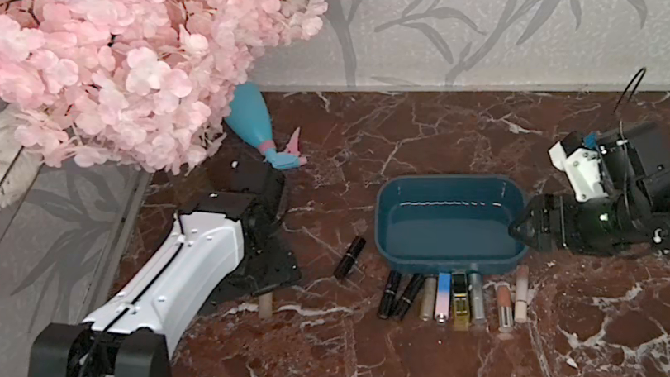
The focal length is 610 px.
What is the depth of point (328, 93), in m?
1.246
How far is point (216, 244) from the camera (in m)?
0.584
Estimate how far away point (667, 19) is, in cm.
115.6
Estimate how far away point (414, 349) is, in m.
0.901
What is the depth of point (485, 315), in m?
0.914
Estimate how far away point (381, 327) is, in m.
0.918
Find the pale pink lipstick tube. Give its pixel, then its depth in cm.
(522, 274), 96.6 cm
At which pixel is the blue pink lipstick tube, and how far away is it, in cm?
(444, 283), 94.3 cm
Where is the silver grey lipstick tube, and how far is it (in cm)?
(476, 285), 94.5 cm
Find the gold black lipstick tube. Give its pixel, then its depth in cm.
(462, 279), 94.6 cm
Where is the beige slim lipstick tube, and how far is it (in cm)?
(429, 283), 94.9 cm
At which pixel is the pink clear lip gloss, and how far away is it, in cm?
(503, 291), 94.4 cm
